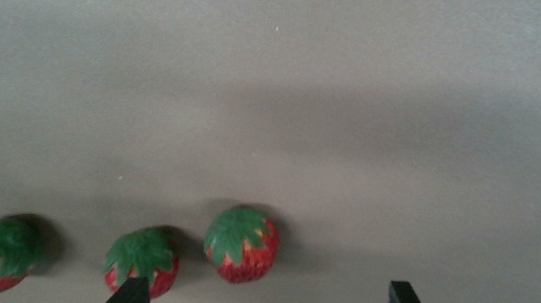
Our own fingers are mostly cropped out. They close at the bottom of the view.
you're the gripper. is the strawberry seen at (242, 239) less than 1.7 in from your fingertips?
Yes
